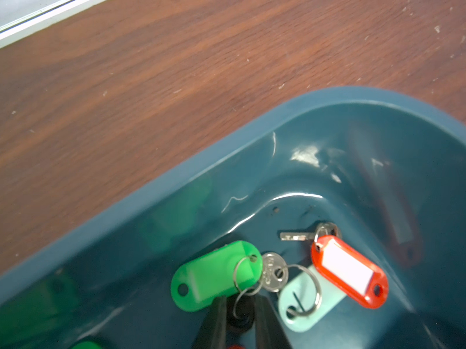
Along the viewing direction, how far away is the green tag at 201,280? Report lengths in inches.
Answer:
3.8
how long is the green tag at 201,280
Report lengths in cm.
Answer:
4.7
